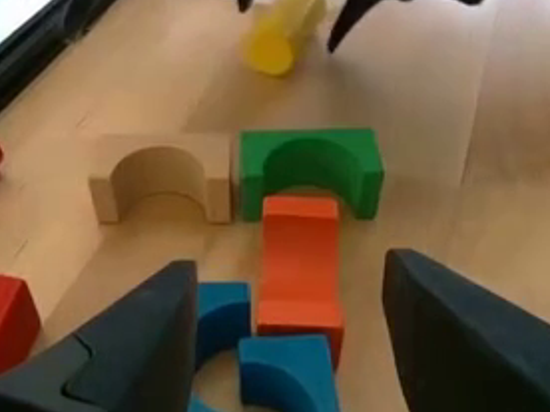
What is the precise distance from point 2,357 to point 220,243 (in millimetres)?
102

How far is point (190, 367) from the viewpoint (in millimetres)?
94

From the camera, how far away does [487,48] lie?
0.396 meters

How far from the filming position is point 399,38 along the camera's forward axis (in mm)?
401

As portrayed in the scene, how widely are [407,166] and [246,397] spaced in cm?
14.8

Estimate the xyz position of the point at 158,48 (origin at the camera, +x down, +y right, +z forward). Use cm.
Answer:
(-9.6, -7.2, 38.6)

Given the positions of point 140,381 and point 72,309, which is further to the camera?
point 72,309

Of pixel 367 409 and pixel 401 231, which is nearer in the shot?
pixel 367 409

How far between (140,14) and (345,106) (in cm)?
15.6

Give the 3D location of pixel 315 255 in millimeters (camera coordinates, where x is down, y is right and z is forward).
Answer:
(20, 15, 261)

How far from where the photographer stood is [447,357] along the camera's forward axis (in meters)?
0.083

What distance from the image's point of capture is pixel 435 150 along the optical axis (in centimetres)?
33.2

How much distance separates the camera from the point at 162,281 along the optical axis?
90 mm

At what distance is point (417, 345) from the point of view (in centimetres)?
9.2

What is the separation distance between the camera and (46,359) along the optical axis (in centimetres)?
6.5

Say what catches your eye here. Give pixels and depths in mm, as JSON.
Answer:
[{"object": "arches", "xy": [307, 174], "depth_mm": 300}, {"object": "counter", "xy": [523, 166], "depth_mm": 325}]

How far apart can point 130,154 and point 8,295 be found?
0.276 feet

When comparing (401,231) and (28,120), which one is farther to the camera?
(28,120)
